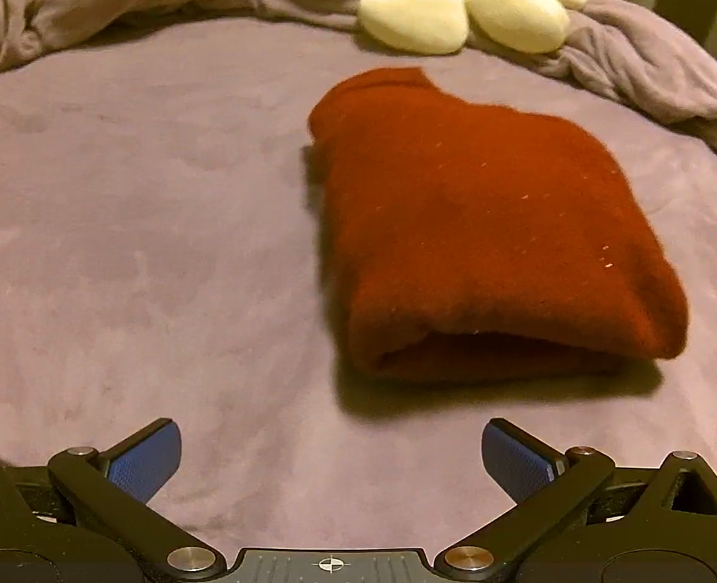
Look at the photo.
Prompt: Please tell me the depth of the spot at (113, 366) as seen from the camera. [inches] Roughly is fine.
Response: about 10 in

Prompt: How far apart are the spot at (152, 568) and the spot at (149, 121) in real space, point to point? [inches] Roughly is fine.
Response: about 18 in

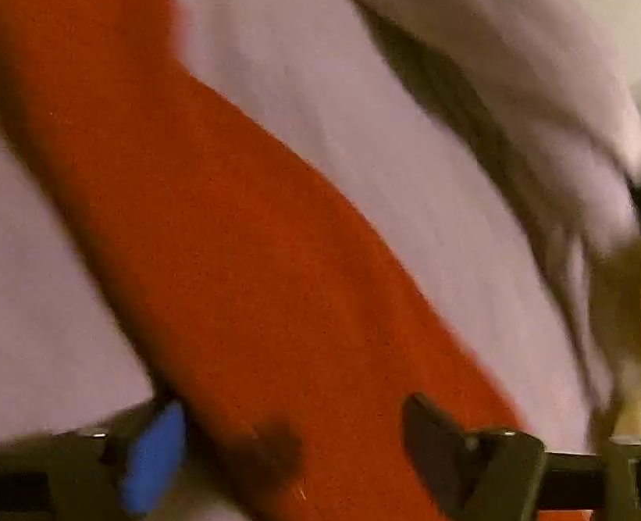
Prompt: Please tell me the depth of the spot at (528, 380) as seen from the camera. [inches] Roughly is fine.
Response: about 16 in

Prompt: How far apart are the spot at (219, 244) and the spot at (474, 446) in real space, point to point? [inches] Roughly is fine.
Response: about 4 in

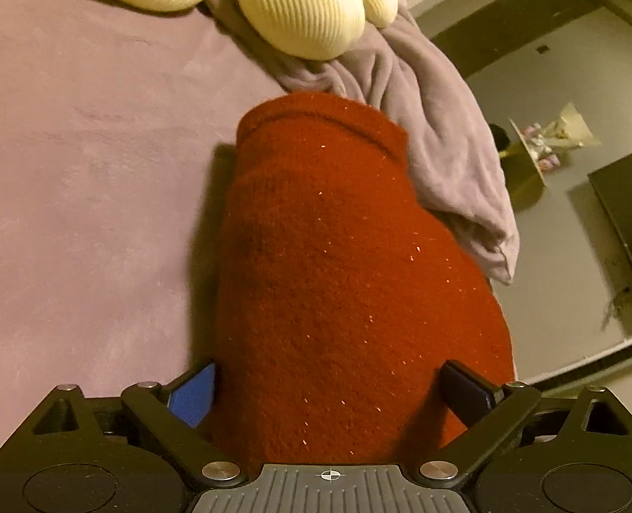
Prompt: Please tell me the depth of the spot at (565, 335) as seen from the camera. [inches] Roughly is fine.
Response: about 59 in

Prompt: How far apart are the spot at (476, 6) and the spot at (610, 158) in real space, point to point? [inches] Roughly is fine.
Response: about 89 in

